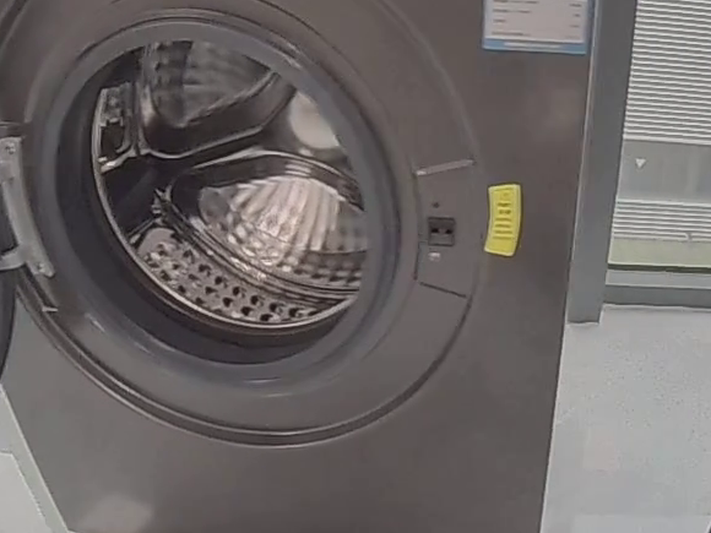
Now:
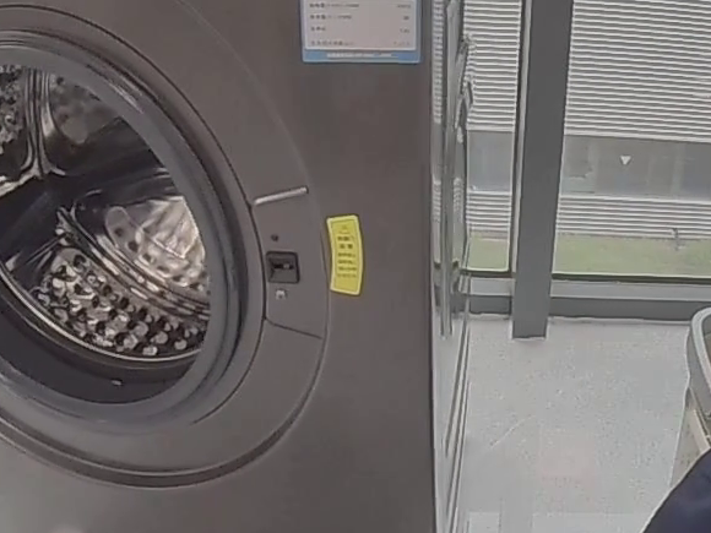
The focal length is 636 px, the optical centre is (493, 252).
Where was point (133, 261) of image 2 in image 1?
[223, 242]
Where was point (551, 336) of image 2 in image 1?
[603, 321]
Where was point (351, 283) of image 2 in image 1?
[505, 246]
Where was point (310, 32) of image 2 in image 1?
[492, 23]
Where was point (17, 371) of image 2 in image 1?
[148, 335]
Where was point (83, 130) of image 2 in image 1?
[186, 114]
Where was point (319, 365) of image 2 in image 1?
[463, 322]
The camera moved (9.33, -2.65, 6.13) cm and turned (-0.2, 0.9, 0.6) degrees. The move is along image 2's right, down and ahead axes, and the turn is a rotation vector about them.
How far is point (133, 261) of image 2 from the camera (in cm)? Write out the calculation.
Match in image 1: (223, 242)
Lens distortion: too large to triangulate
Depth by eye ≈ 69.6 cm
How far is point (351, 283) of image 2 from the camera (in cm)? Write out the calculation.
Match in image 1: (505, 246)
Lens distortion: small
Corrected for the turn = (505, 246) rotated by (0.2, -0.9, -0.6) degrees = (495, 244)
Parallax in x = 495 − 351 = 144 px
Pixels from centre = 495 − 493 = 2 px
Depth = (focal length × move right − pixels from centre × move ahead) ÷ parallax = (636 × 9.33 − 2 × 6.13) ÷ 144 = (5933.88 − 12.26) ÷ 144 = 5921.62 ÷ 144 = 41.1 cm
